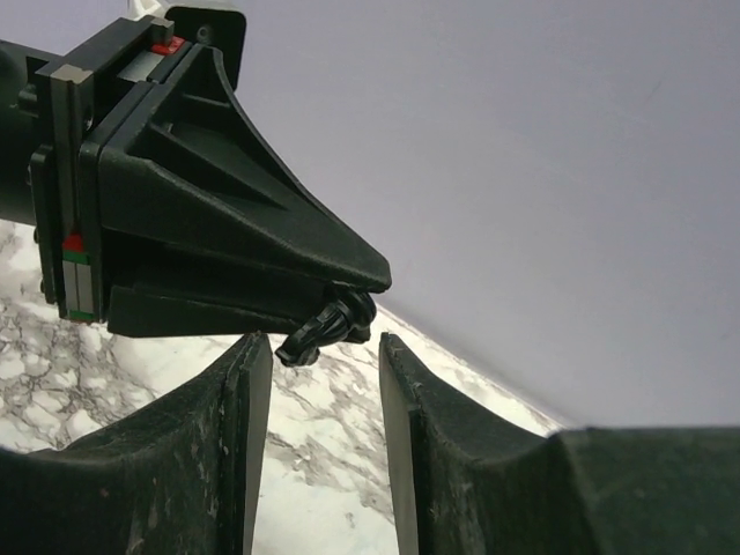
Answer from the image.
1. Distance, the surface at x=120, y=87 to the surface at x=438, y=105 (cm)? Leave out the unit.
41.0
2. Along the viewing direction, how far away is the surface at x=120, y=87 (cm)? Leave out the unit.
14.8
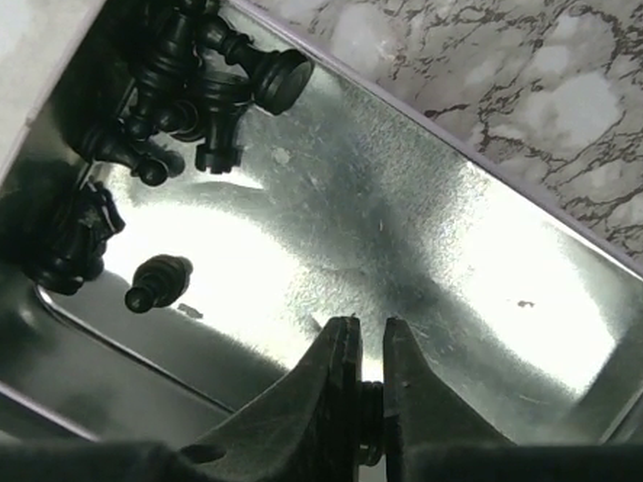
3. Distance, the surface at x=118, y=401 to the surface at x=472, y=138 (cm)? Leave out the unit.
13.7
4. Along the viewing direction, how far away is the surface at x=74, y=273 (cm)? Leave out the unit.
19.9
